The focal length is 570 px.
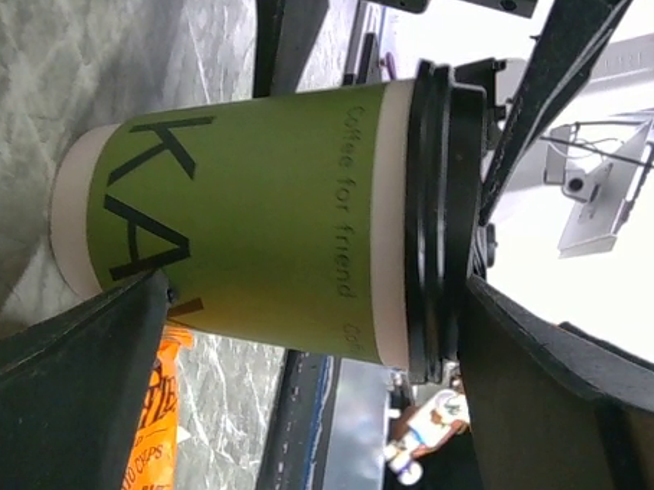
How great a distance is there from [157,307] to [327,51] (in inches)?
14.20

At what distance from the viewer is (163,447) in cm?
20.6

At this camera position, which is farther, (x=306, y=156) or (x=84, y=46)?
(x=84, y=46)

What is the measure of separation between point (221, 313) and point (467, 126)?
0.076 m

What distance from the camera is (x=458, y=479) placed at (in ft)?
3.395

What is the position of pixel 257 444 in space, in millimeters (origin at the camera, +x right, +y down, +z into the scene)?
(-41, 117, 337)

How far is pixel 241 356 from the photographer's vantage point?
30.5 cm

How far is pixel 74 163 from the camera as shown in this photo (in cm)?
16.2

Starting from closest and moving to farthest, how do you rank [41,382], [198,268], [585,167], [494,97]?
[41,382] → [198,268] → [494,97] → [585,167]

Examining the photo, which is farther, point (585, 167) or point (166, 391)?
point (585, 167)

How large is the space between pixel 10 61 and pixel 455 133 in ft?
0.374

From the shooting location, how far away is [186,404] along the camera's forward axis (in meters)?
0.247

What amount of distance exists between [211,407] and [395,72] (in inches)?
26.37

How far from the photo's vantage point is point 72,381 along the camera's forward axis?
0.312ft

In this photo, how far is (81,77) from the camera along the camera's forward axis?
16.9 centimetres

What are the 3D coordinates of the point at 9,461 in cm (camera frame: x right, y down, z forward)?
(-4.3, 2.9, 7.6)

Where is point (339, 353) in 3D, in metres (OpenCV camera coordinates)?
(0.003, 0.027, 0.140)

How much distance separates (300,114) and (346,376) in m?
0.453

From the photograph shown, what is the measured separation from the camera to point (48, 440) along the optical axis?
0.087 m

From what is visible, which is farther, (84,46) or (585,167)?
(585,167)

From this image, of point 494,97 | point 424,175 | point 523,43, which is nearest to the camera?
point 424,175

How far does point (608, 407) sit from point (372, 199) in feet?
0.213

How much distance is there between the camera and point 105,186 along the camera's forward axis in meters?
0.153
